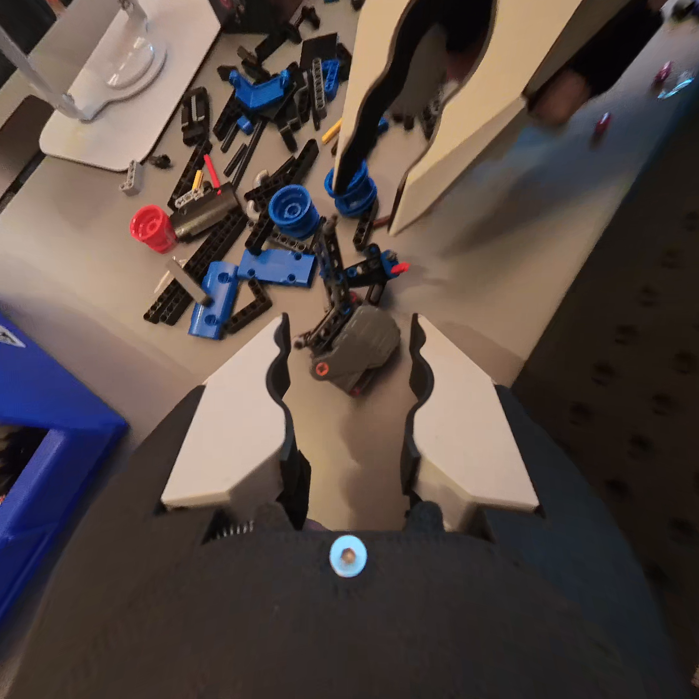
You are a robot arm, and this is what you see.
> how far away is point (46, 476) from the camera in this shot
approximately 161 millimeters
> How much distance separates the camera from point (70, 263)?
approximately 271 millimeters
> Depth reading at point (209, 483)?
approximately 64 millimeters
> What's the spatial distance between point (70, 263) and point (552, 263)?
approximately 384 millimeters
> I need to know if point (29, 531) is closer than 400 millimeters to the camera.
yes
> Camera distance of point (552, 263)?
approximately 171 millimeters
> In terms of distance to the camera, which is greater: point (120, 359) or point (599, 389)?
point (120, 359)
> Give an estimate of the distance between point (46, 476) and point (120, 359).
approximately 94 millimeters
